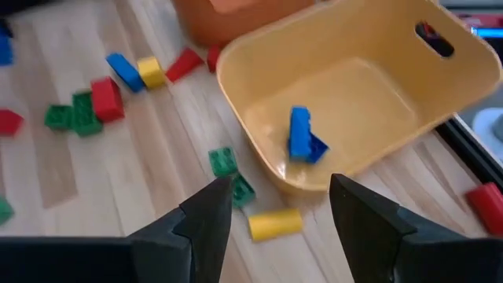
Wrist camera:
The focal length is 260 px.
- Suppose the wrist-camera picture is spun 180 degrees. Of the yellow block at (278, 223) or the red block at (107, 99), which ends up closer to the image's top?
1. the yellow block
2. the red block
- 1.
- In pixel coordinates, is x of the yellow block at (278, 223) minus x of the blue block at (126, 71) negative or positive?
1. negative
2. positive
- 2.
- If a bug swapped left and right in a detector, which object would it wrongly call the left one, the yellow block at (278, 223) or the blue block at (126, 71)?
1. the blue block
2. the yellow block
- 2.
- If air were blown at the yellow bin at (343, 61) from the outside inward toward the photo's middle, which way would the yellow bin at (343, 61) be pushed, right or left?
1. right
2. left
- 2.
